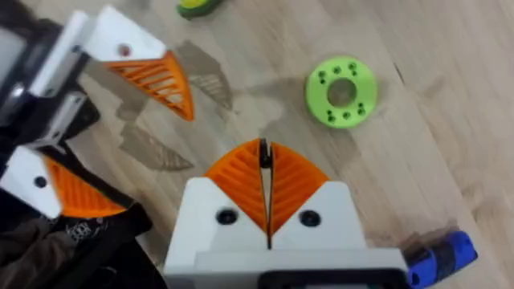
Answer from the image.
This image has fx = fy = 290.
Side to side, the width of the lime-green disc is about 8.7 cm.
